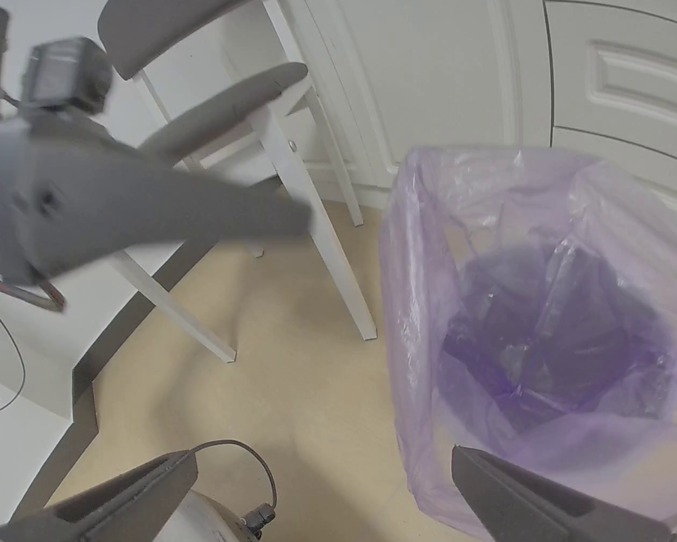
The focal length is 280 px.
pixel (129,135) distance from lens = 0.657 metres.
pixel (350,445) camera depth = 0.389 metres.
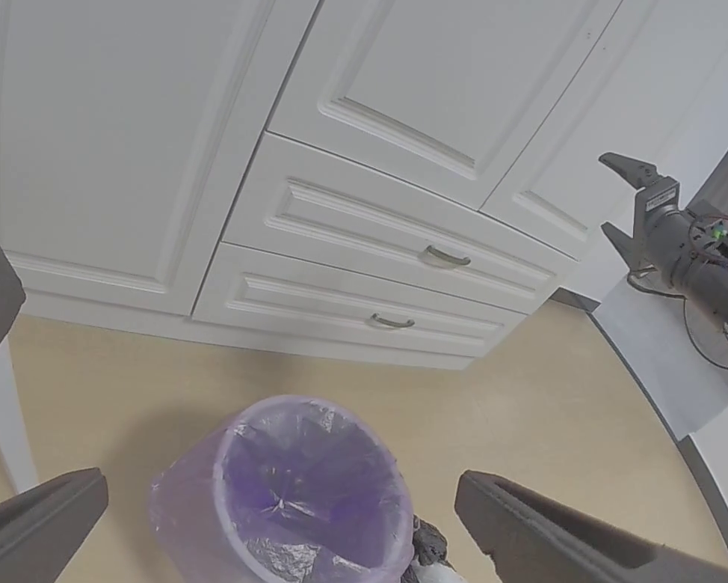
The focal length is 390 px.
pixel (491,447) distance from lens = 0.968 metres.
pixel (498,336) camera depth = 1.022 metres.
